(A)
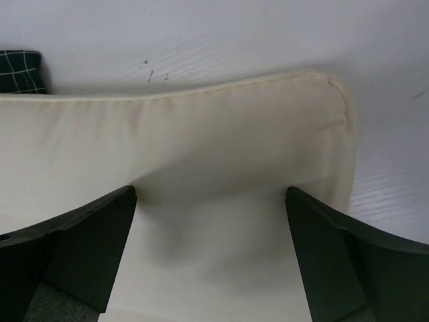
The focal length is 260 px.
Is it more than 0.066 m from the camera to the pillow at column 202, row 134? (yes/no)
Yes

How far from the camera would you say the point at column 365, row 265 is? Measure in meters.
0.069 m

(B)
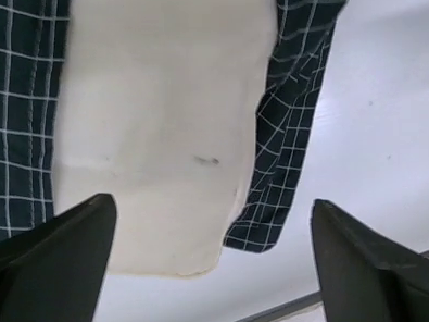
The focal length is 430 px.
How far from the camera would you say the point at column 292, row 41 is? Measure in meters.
0.219 m

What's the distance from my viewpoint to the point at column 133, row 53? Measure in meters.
0.193 m

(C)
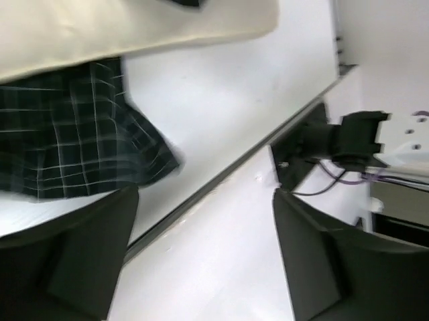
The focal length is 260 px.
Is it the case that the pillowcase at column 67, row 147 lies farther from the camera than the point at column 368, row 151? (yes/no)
No

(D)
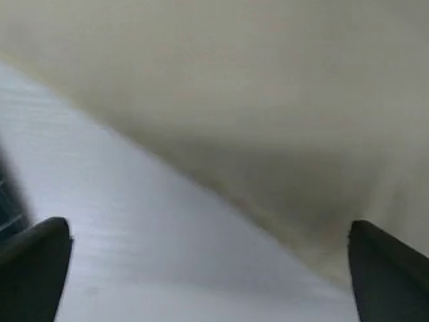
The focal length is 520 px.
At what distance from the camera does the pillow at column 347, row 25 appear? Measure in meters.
0.203 m

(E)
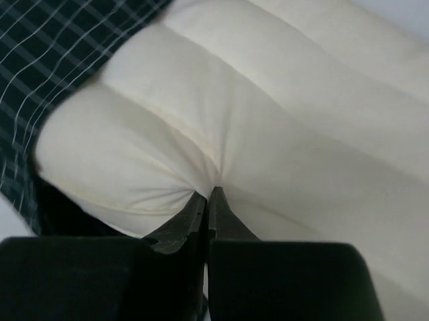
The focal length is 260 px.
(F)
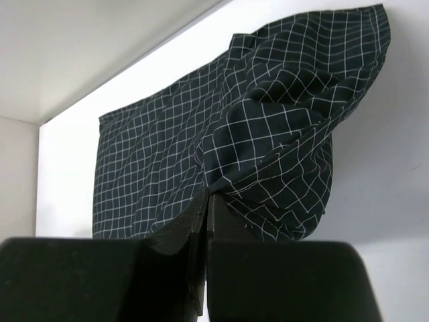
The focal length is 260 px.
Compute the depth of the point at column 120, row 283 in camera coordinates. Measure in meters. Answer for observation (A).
0.172 m

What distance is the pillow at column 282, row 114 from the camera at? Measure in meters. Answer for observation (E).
0.226 m

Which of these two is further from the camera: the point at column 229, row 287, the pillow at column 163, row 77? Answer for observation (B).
The point at column 229, row 287

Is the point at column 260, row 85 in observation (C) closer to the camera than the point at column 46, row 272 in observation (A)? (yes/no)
No

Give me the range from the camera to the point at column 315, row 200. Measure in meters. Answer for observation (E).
0.211 m

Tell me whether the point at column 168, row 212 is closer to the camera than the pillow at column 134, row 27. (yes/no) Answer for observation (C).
No

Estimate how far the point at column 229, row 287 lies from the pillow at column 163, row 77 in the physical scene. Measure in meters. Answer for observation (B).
0.257 m

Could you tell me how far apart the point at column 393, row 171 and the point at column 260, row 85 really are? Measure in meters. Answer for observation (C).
0.494 m

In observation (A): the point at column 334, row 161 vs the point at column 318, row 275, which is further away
The point at column 334, row 161

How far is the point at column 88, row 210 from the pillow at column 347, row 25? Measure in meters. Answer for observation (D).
0.132 m

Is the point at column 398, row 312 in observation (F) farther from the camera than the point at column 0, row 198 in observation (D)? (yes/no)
Yes

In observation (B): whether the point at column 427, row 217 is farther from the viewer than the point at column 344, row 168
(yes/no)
Yes

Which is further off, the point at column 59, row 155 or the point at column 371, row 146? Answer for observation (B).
The point at column 371, row 146

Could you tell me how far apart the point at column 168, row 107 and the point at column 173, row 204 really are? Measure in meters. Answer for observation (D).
0.042 m

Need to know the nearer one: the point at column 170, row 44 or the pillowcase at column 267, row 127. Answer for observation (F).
The pillowcase at column 267, row 127

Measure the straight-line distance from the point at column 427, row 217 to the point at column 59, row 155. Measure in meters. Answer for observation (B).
0.381 m

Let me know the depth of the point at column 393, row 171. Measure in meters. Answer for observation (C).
0.675 m

